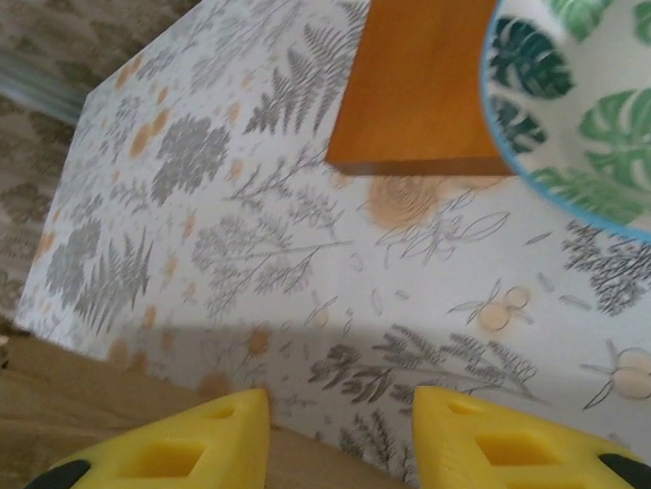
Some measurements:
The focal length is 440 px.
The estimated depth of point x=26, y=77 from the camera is 69.2 cm.
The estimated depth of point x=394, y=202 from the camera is 21.4 cm.
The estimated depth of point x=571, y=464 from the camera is 6.0 cm.
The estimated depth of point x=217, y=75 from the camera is 39.3 cm.
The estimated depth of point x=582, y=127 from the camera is 14.0 cm.
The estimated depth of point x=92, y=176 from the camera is 56.1 cm.
